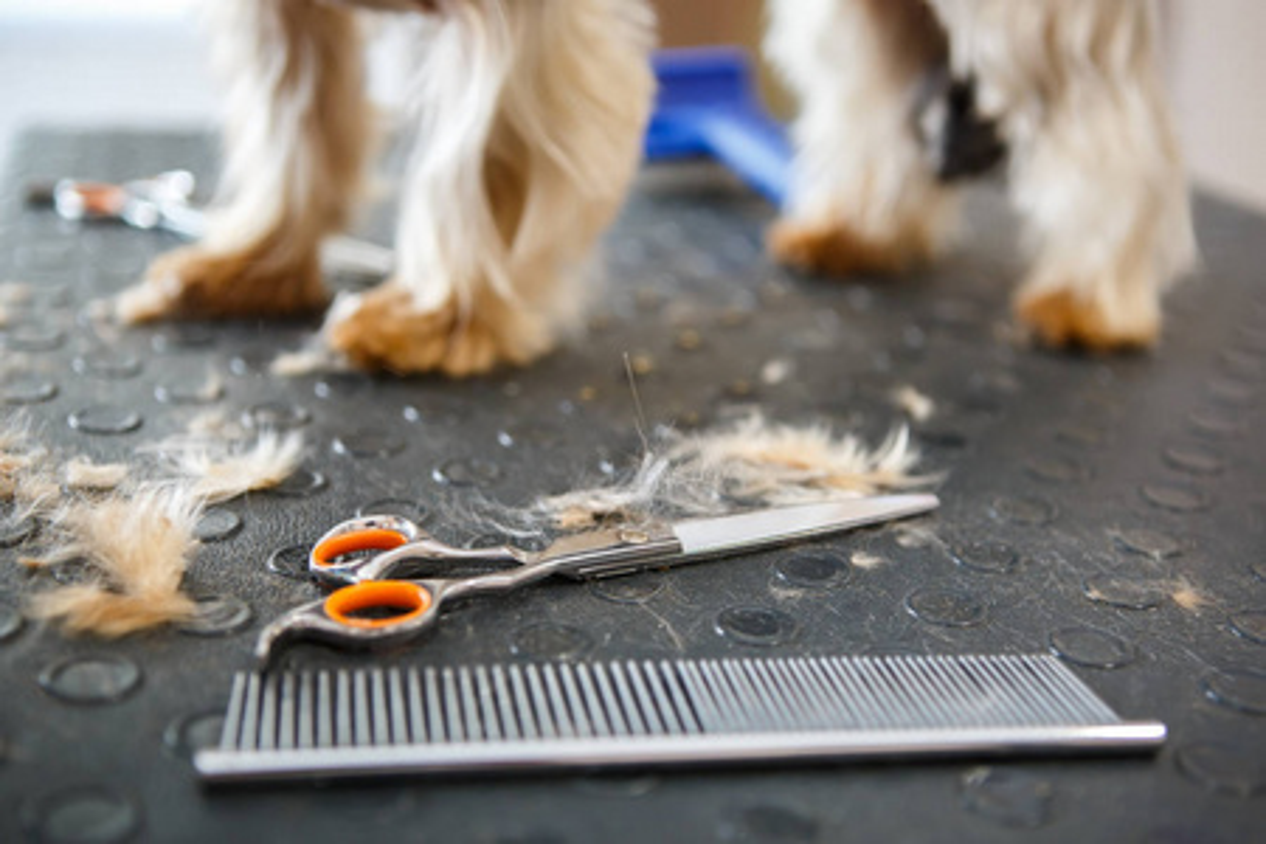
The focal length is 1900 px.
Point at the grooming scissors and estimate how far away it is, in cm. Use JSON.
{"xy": [572, 558], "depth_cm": 42.1}
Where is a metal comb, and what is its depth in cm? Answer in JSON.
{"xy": [659, 715], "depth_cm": 37.6}
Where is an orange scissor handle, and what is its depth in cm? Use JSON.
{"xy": [378, 600], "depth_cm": 40.5}
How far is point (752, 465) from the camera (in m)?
0.495
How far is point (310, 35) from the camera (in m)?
0.594
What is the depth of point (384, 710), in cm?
37.2
